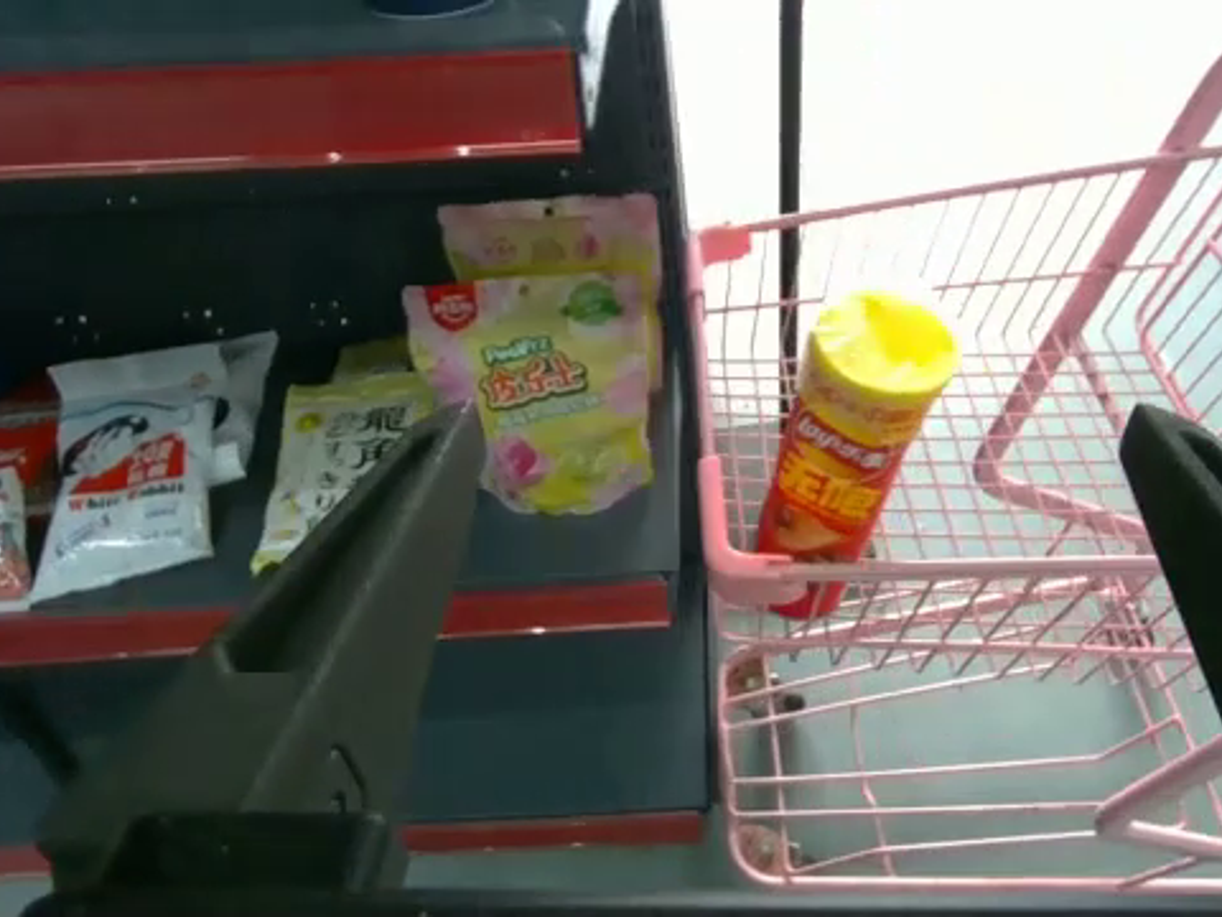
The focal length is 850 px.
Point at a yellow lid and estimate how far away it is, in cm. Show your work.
Location: (882, 342)
Endpoints: (824, 314), (951, 377)
Apparent size = sqrt((951 - 824)^2 + (377 - 314)^2) = 142 px
Real size: about 6.6 cm
Depth = focal length * real size / apparent size = 850 * 6.6 / 142 = 39.5 cm
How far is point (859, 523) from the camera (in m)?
0.449
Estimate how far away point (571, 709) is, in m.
0.999
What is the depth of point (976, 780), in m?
1.053
